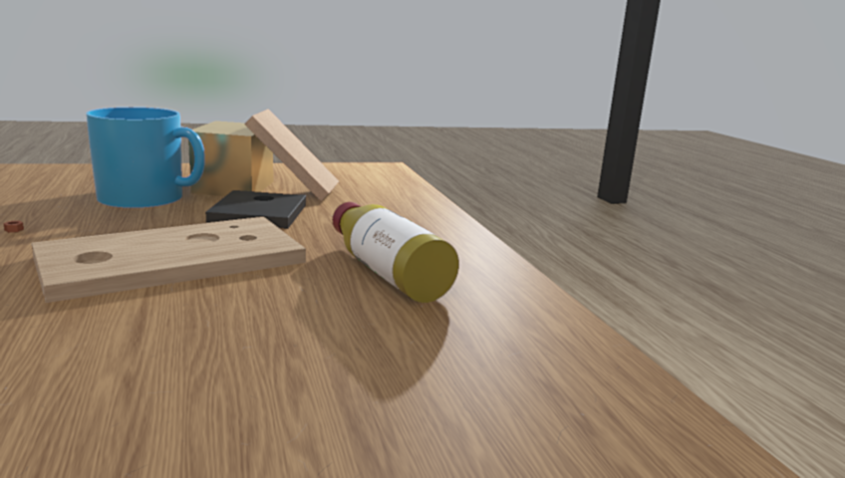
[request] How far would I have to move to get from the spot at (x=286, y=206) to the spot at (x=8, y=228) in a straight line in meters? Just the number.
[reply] 0.236
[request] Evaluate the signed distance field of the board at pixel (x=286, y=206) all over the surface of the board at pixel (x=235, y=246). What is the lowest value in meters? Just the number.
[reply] 0.006
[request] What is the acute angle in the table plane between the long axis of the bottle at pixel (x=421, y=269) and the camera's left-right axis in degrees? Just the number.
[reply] 58
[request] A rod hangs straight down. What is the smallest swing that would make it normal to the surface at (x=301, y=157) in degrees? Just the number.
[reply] 43
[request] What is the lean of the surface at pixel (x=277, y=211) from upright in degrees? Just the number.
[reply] 89
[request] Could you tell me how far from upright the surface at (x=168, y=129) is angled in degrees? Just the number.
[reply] 2
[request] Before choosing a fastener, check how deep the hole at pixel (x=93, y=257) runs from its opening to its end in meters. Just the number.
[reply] 0.007
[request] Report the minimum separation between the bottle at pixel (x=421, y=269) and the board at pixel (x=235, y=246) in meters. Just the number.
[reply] 0.031
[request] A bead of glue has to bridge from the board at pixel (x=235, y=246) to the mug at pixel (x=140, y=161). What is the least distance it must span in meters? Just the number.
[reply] 0.105
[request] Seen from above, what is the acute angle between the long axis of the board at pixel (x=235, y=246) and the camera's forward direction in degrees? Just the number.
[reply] 55
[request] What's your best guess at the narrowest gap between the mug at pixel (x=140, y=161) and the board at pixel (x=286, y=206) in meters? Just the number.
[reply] 0.031
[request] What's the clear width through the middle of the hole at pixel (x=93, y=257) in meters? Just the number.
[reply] 0.026
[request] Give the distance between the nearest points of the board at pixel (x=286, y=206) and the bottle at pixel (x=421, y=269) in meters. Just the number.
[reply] 0.062
